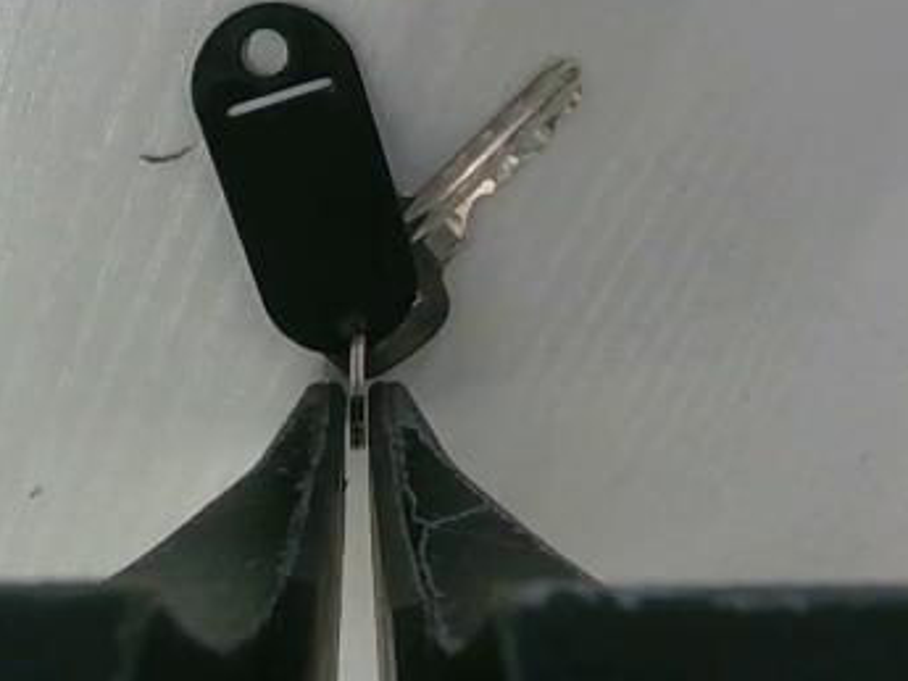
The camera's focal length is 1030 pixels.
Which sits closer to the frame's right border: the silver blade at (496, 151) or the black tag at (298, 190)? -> the silver blade
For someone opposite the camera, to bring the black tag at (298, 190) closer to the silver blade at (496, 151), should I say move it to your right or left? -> left
